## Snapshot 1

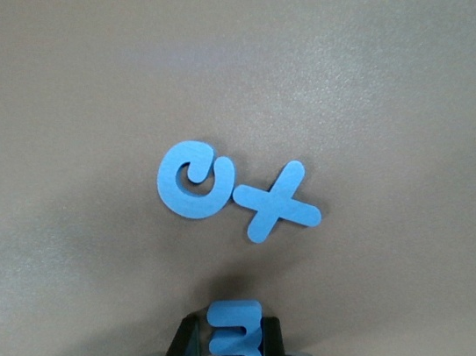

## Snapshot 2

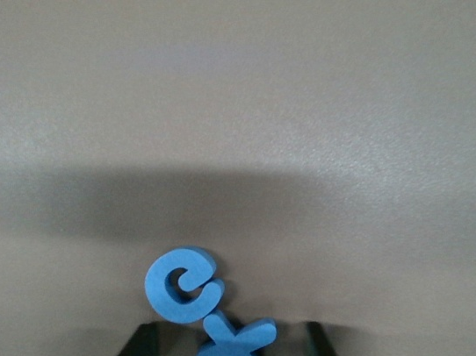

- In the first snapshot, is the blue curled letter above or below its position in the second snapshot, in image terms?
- Above.
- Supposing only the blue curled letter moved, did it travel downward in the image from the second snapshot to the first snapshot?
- No.
